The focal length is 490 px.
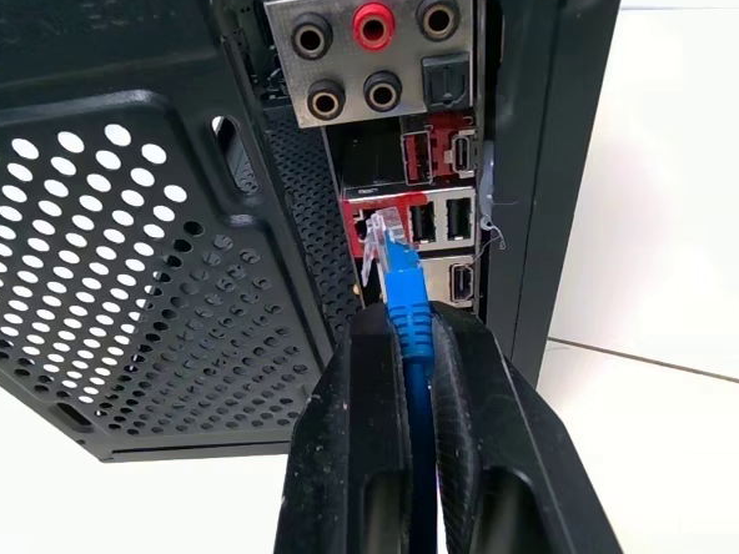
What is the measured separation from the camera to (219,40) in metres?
0.084

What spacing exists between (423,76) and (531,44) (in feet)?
0.064

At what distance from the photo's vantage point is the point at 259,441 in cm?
19.4

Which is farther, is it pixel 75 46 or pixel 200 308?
pixel 200 308

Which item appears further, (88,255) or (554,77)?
(88,255)

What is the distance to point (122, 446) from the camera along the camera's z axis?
0.642 feet

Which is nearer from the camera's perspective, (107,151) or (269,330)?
(107,151)

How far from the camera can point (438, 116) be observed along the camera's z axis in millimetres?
102

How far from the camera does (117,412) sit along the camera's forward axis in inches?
6.97

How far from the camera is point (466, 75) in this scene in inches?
3.56

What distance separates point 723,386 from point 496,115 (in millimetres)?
186

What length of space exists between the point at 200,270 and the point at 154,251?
13 mm

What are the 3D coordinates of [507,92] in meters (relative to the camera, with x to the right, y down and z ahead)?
(0.025, -0.034, 0.091)

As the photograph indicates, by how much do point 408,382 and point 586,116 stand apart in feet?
0.193

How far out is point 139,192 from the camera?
0.107m

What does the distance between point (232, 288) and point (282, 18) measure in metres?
0.070

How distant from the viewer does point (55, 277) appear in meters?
0.127

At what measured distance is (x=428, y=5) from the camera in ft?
0.270

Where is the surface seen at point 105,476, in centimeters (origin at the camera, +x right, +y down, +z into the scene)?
(-11.7, 8.8, 21.3)

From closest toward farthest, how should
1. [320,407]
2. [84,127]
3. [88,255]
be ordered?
[320,407]
[84,127]
[88,255]

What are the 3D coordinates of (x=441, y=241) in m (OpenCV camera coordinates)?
(0.017, -0.009, 0.121)

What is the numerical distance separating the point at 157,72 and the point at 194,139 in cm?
1.4

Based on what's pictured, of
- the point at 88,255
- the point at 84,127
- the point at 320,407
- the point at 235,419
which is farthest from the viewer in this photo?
the point at 235,419
